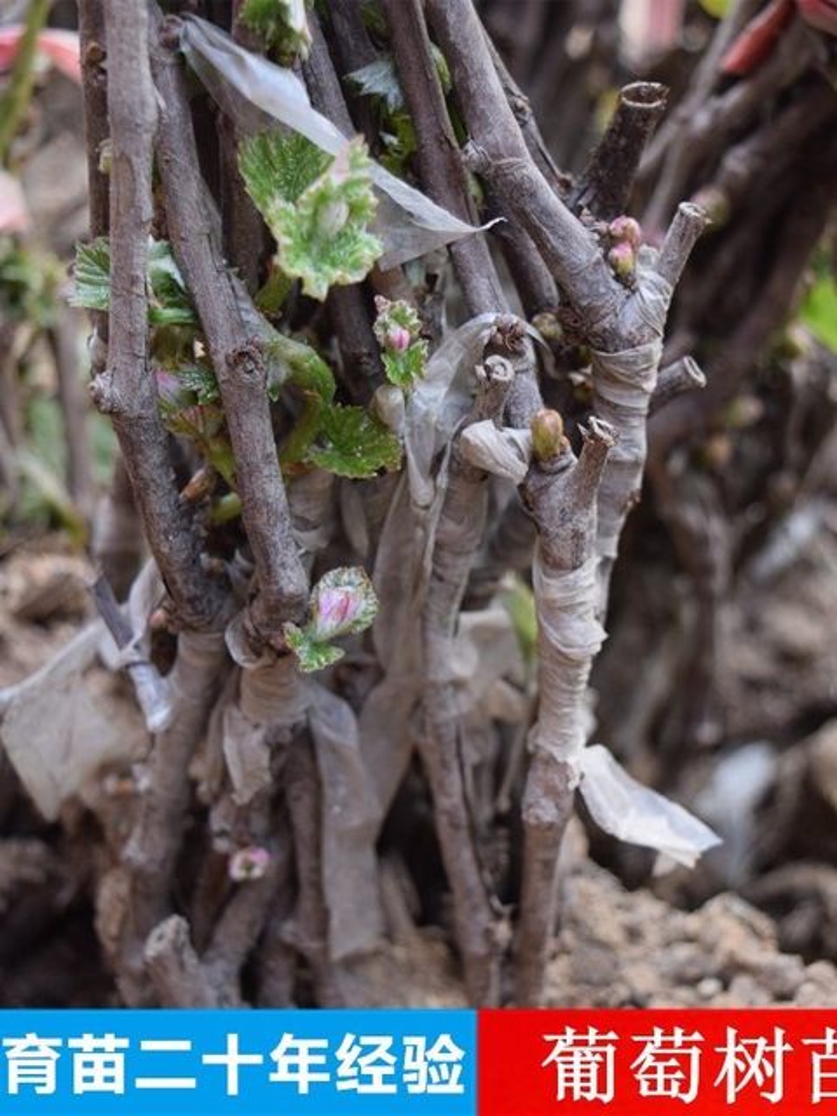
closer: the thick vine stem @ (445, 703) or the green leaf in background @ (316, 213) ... The green leaf in background
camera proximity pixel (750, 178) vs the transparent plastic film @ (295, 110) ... The transparent plastic film @ (295, 110)
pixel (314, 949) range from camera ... 49.1 cm
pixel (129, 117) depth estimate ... 36.2 cm
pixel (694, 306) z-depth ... 59.2 cm
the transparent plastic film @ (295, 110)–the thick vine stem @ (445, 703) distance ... 14.5 cm
